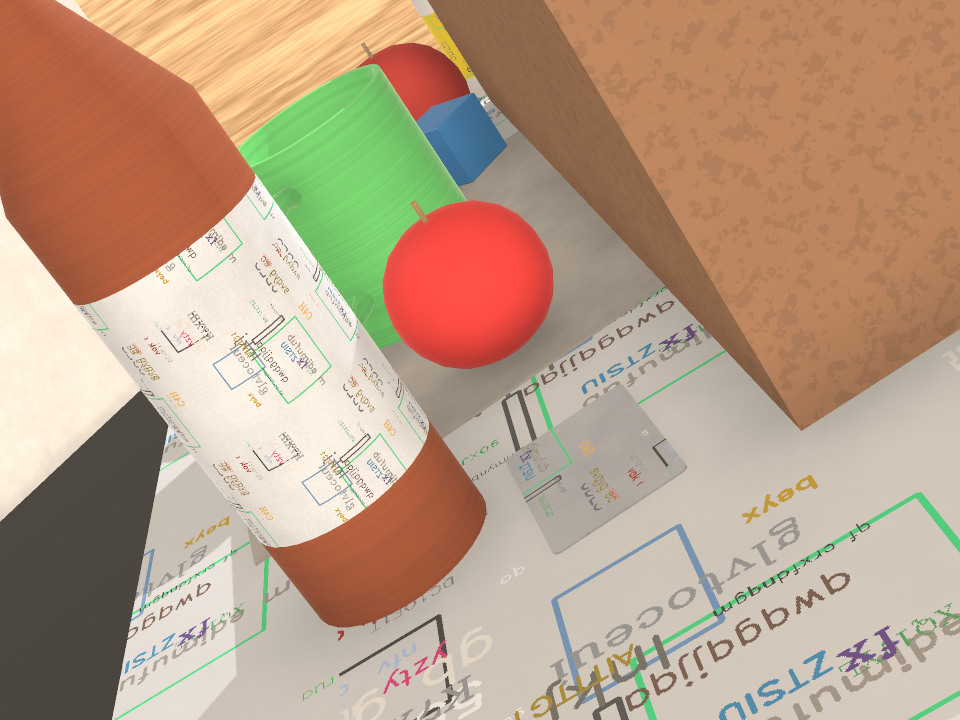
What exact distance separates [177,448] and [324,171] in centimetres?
18.8

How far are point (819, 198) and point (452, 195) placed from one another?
1.060 ft

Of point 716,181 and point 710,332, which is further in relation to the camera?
point 710,332

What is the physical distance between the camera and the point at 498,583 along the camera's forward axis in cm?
54.9

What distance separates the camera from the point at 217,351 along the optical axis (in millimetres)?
530

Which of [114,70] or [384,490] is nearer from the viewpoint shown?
[114,70]

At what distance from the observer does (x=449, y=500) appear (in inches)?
22.73

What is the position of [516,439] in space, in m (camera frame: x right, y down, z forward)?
(0.014, 0.031, 0.633)

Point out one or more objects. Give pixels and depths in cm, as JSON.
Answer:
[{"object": "cube", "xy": [462, 137], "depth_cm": 94.1}]

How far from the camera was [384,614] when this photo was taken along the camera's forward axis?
574 mm

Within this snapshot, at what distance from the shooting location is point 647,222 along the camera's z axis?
0.577 metres

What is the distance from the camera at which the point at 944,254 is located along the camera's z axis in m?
0.509

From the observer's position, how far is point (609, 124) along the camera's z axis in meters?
0.499

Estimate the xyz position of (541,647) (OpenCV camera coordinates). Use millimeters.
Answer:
(19, 89, 502)

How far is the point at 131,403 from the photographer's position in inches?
162.02

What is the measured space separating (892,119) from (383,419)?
197 mm

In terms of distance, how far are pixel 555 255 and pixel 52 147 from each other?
0.315 meters

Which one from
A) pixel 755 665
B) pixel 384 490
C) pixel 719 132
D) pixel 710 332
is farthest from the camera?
pixel 710 332
